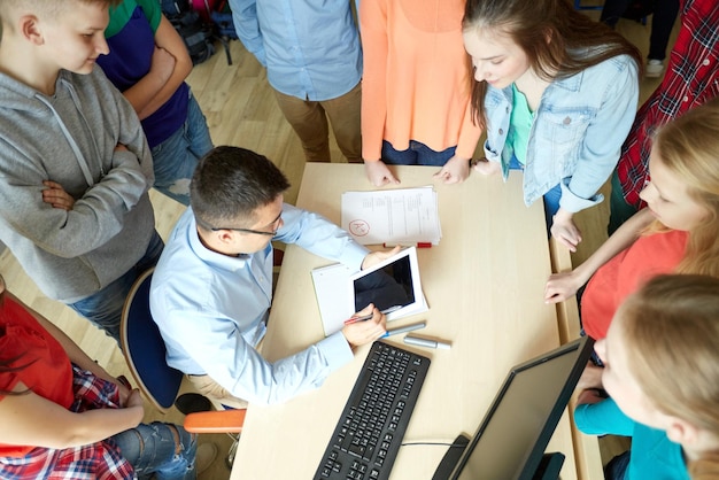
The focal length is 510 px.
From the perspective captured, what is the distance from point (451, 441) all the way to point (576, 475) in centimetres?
28

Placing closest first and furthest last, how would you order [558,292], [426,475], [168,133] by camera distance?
[426,475] < [558,292] < [168,133]

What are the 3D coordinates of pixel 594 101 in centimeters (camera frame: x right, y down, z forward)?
(59, -35, 128)

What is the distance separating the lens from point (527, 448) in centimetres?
83

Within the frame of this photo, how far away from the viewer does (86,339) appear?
2.35 m

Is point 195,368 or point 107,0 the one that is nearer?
point 107,0

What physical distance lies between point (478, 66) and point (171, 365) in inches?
46.6

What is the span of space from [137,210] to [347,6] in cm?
102

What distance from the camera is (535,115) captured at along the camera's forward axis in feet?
4.52

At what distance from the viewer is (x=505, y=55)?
3.97 ft

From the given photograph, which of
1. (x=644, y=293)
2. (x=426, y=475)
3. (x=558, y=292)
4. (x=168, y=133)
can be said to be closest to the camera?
(x=644, y=293)

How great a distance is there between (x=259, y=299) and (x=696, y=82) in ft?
4.35

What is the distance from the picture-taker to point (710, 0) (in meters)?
1.29

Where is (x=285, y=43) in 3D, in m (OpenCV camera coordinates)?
(-0.27, -0.73, 1.89)

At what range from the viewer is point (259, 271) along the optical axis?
4.82ft

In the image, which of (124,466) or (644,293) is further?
(124,466)

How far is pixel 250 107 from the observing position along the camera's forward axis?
3.29 m

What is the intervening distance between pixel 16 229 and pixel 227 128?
6.74 ft

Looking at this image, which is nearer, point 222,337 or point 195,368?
point 222,337

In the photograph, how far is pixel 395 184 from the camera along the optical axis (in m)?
1.70

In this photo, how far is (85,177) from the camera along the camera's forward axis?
4.51 ft

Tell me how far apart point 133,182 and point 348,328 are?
2.39 ft

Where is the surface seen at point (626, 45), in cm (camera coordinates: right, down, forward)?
(64, -47, 122)
